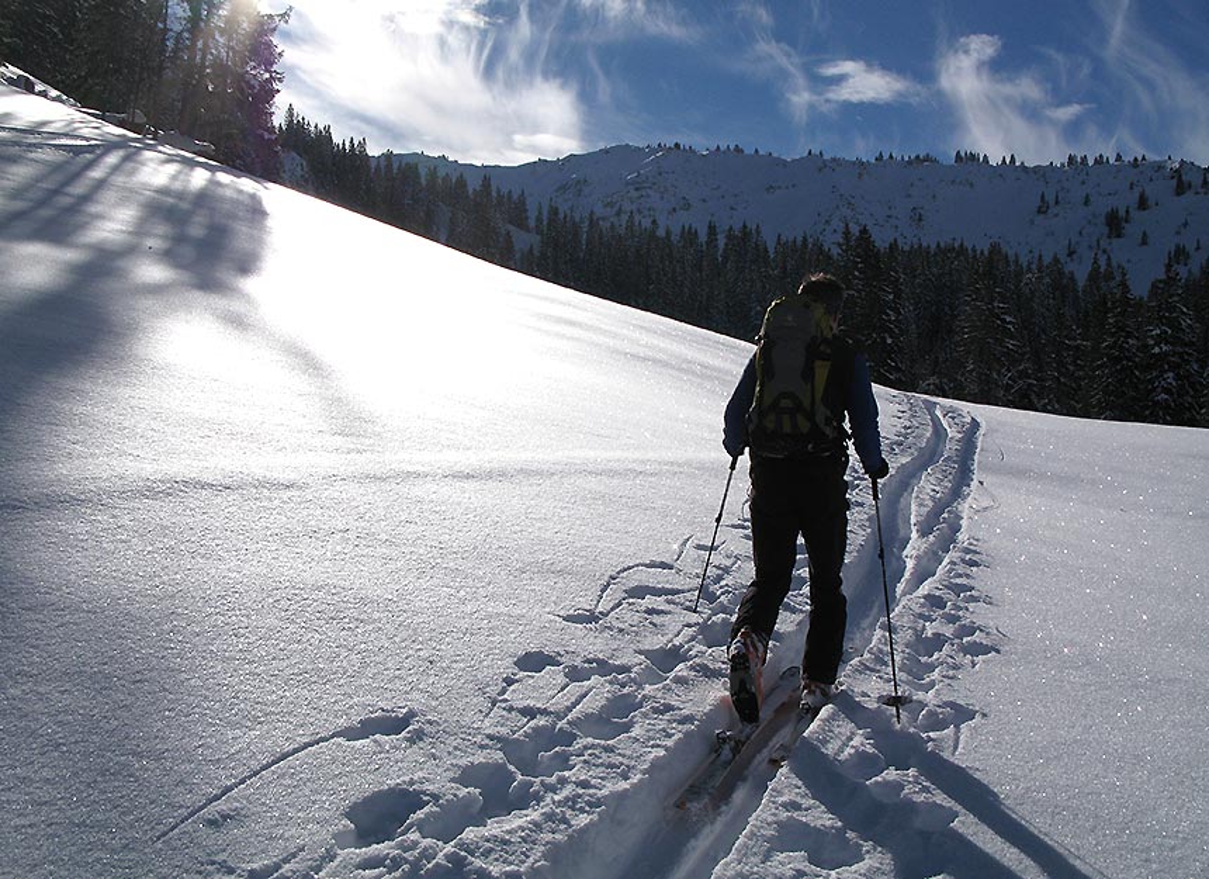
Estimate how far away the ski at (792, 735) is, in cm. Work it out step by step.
Endpoints: (810, 707), (776, 766)
Real size ≈ 35.9 cm
Size in the image = √((810 − 776)² + (766 − 707)²) = 68 px
Focal length ≈ 730 px
Depth = focal length × real size ÷ size in the image = 730 × 35.9 ÷ 68 = 385.4 cm
